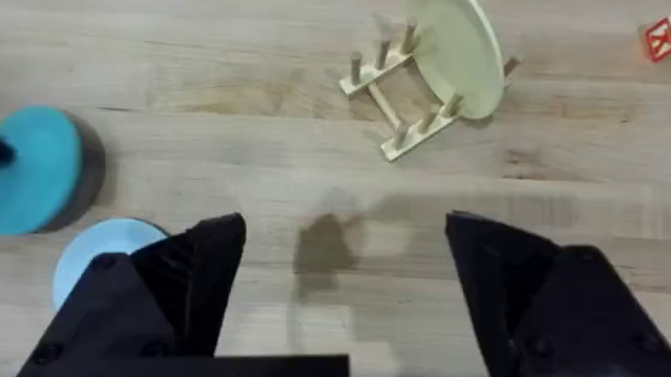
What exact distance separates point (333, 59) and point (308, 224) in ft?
0.497

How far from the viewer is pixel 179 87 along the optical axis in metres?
0.409

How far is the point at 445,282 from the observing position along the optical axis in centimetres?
37.9

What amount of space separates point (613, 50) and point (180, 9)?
39.8cm

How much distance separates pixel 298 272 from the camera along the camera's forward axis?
0.386m

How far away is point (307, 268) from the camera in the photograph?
1.266 ft

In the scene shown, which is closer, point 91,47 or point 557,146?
point 557,146

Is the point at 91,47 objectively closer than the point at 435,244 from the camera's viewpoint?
No

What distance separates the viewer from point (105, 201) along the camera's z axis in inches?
15.77

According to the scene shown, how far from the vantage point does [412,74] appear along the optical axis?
0.399 m

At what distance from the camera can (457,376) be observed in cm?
37.1

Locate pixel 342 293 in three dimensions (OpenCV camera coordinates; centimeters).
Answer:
(0.6, 9.1, 38.2)

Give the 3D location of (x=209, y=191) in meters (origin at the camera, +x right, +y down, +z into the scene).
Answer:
(-0.112, 0.003, 0.397)

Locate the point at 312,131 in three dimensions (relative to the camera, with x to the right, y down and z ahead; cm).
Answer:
(-2.1, -5.2, 39.9)

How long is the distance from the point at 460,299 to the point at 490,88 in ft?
0.585

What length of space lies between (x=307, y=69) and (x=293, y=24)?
45mm

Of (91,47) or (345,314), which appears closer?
(345,314)

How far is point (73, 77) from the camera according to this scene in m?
0.414

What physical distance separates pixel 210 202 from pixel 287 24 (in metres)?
0.177

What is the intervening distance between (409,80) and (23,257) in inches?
14.99

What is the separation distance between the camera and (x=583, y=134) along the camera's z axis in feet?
1.272
